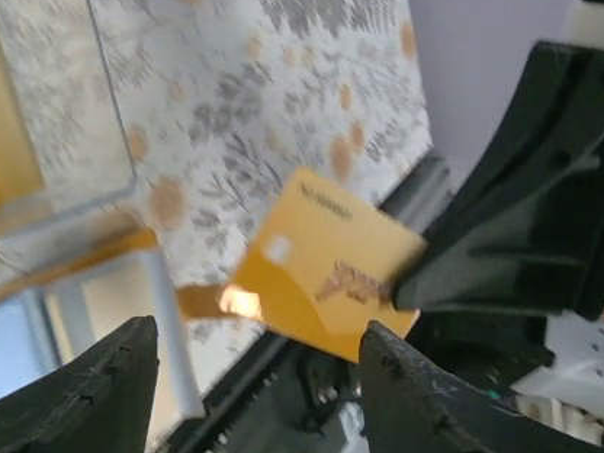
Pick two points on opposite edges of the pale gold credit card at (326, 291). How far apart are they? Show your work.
True span ≈ 5.5 cm
Endpoints: (299, 340), (374, 208)
Span in the image = √((374 − 299)² + (340 − 208)²) = 152 px
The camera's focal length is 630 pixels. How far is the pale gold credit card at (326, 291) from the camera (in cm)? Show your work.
Depth = focal length × true span ÷ span in the image = 630 × 5.5 ÷ 152 = 22.8 cm
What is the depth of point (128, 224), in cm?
32.3
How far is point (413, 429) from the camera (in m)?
0.10
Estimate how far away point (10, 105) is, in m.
0.25
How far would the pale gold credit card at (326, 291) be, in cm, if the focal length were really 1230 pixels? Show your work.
Depth = focal length × true span ÷ span in the image = 1230 × 5.5 ÷ 152 = 44.5 cm
